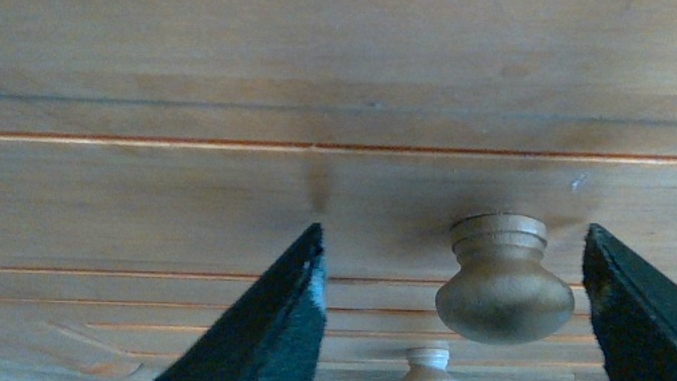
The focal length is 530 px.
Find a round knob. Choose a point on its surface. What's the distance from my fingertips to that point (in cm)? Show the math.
Where the fingertips would meet: pixel (443, 237), depth ≈ 10.0 cm
Round knob: pixel (504, 278), depth ≈ 9.2 cm
Ahead = object depth − fingertip depth = 9.2 − 10.0 = -0.8 cm
Right of the fingertips ≈ 1.0 cm
Down from the fingertips ≈ 0.5 cm
Distance = √(ahead² + right² + down²) = √((-0.8)² + 1.0² + 0.5²) = 1.4 cm
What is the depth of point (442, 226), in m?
0.105
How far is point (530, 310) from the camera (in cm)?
9.3
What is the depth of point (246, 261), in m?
0.124
